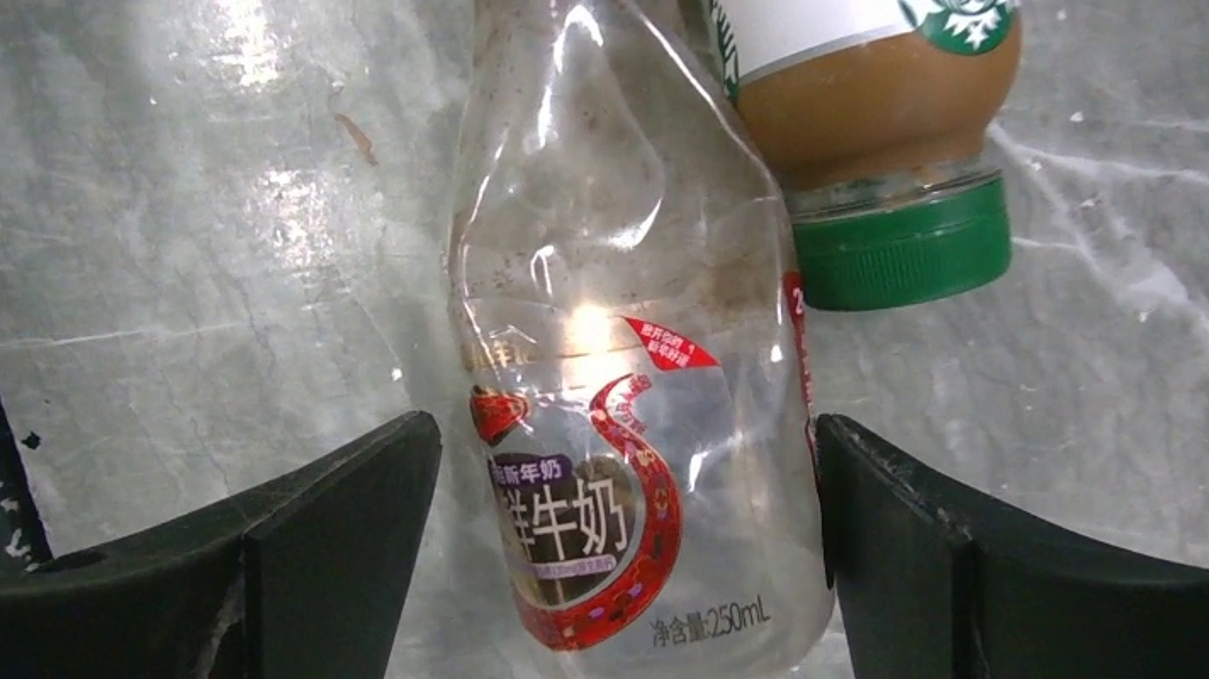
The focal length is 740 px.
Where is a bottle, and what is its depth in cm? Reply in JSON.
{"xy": [627, 284], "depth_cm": 11.9}
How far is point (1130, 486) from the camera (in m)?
0.187
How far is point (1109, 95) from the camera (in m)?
0.169
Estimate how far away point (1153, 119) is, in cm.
17.1
